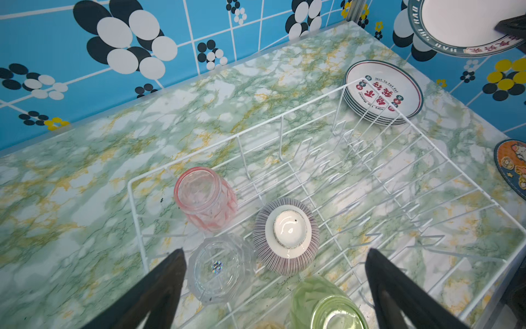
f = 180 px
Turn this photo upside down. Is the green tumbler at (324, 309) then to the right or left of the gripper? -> Left
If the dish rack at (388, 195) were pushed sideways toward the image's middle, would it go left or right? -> Left
